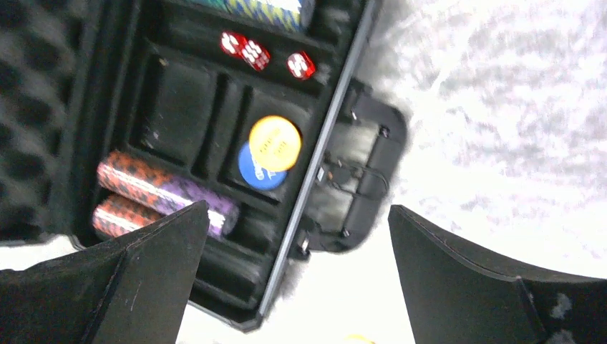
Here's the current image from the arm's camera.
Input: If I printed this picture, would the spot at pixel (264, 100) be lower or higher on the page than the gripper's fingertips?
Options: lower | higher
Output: higher
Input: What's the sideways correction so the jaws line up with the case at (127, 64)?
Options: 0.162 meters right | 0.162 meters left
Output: 0.162 meters left
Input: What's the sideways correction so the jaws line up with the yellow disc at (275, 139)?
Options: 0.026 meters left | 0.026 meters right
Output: 0.026 meters left
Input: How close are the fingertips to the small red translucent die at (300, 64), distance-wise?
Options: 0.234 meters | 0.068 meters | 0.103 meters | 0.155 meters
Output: 0.155 meters
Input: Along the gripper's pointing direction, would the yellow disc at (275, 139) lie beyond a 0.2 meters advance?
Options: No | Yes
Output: No
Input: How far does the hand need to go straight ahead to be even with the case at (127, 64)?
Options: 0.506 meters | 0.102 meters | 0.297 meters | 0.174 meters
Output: 0.174 meters
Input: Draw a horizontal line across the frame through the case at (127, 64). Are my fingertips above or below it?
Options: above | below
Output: below
